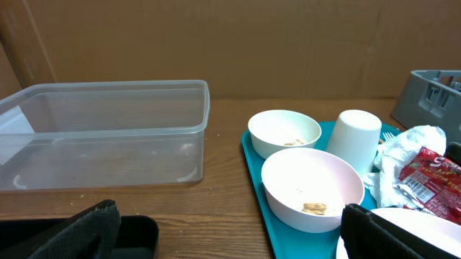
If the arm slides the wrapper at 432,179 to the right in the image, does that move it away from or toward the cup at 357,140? away from
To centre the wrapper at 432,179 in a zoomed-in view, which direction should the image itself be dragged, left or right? left
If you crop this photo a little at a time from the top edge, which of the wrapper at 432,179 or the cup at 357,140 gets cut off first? the cup
